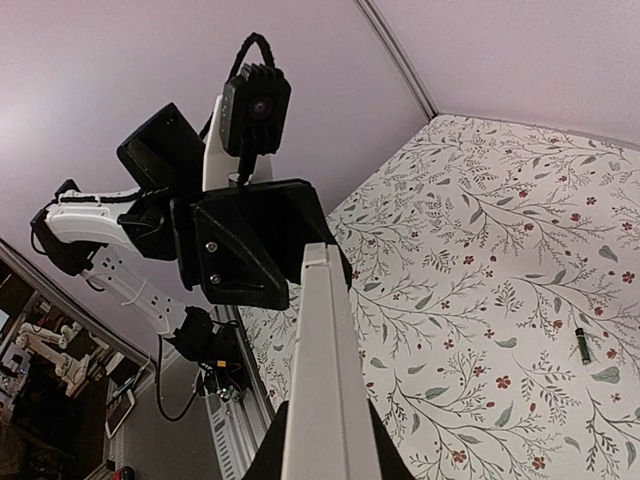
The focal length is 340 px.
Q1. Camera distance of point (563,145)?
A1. 483 mm

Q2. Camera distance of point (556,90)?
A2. 472 mm

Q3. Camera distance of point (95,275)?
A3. 447 mm

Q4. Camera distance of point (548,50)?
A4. 424 mm

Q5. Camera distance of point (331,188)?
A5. 846 mm

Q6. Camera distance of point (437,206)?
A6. 594 mm

